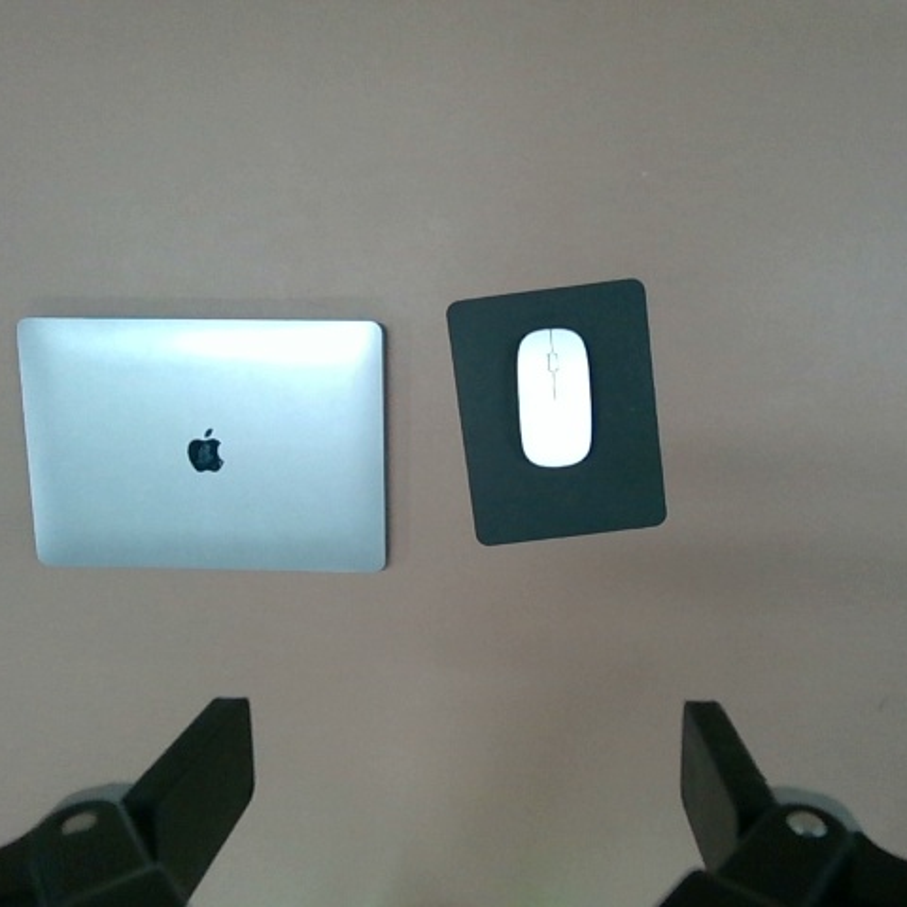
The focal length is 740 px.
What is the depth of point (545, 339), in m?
0.592
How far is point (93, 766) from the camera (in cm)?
66.2
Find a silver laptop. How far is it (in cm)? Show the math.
Pixel: (193, 443)
Opposite edges: (27, 442), (384, 447)
Size in pixels = sqrt((384 - 27)**2 + (447 - 442)**2) = 357 px
Physical size ~ 30.5 cm
Depth = focal length * physical size / size in pixels = 740 * 30.5 / 357 = 63.2 cm
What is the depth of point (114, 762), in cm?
66.2
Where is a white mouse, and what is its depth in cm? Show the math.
Pixel: (554, 369)
Opposite edges: (554, 329), (554, 467)
Size in pixels = 467 - 329 = 138 px
Physical size ~ 11.2 cm
Depth = focal length * physical size / size in pixels = 740 * 11.2 / 138 = 60.1 cm
